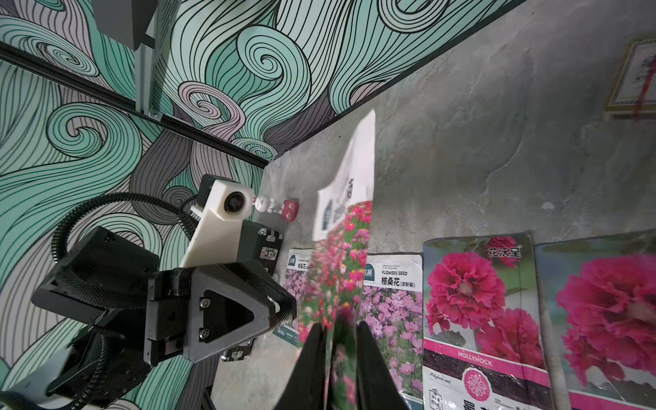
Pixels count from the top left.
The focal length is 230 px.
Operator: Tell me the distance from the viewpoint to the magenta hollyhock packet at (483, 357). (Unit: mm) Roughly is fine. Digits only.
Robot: 217
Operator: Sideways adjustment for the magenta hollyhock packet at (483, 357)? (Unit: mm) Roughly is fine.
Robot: right 140
